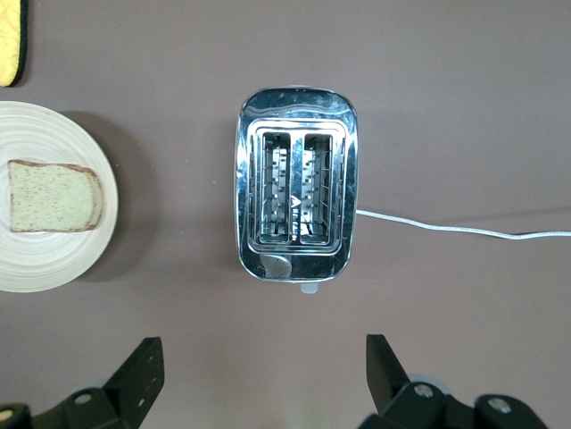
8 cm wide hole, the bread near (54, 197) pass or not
No
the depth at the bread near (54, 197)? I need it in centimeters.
58 cm
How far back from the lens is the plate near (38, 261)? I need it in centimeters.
61 cm
